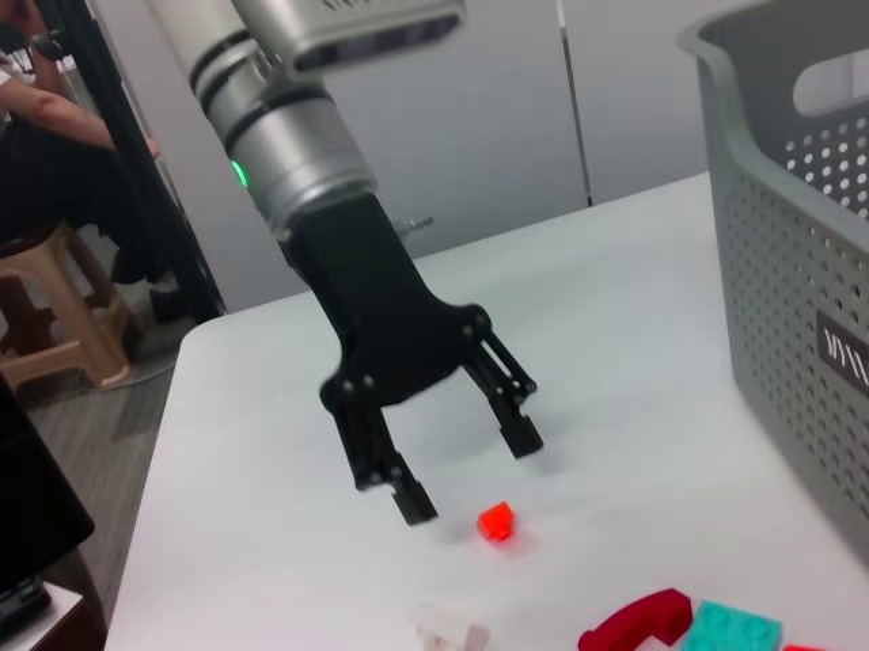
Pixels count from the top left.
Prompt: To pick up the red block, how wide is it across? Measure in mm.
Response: About 19 mm

